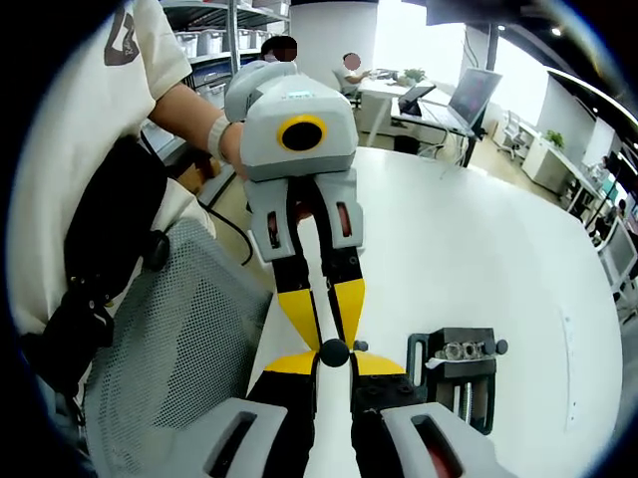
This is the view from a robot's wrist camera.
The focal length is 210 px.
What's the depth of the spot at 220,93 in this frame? 1.162 m
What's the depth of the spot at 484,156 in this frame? 2.330 m
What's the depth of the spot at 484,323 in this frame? 0.237 m
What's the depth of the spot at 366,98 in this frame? 2.063 m
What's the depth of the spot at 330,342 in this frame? 0.120 m
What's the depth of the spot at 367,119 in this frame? 2.242 m
